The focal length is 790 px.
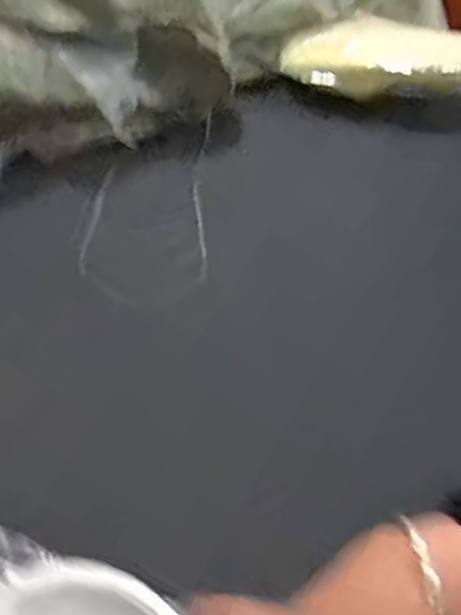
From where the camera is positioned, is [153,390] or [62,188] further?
[153,390]

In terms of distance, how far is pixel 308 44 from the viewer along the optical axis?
2.866 ft

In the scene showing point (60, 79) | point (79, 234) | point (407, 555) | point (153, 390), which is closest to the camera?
point (407, 555)

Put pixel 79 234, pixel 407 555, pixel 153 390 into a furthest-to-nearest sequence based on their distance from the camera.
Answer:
1. pixel 153 390
2. pixel 79 234
3. pixel 407 555

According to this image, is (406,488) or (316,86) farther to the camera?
(406,488)

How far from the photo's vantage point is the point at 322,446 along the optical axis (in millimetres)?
971

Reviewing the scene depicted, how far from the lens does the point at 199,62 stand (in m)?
0.861

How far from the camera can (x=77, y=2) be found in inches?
34.97

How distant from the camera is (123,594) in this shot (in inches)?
13.91

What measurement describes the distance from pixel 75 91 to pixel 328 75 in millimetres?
272

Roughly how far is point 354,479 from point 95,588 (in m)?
0.669

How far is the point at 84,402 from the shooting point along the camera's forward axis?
99.7 cm

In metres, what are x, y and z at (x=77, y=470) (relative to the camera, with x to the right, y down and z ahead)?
(-0.188, 0.202, 1.019)

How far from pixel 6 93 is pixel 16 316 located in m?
0.266

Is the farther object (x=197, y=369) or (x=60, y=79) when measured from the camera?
(x=197, y=369)

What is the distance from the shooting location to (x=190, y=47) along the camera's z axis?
85.2cm

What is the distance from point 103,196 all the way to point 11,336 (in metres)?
0.211

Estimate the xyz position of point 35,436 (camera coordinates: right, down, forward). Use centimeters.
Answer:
(-23.5, 15.6, 100.0)

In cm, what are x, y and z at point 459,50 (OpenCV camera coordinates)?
(24.7, -27.7, 81.4)

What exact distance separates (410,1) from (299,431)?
58.4 centimetres

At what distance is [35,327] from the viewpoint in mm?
961

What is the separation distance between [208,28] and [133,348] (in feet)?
1.282

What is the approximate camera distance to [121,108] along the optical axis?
838 millimetres
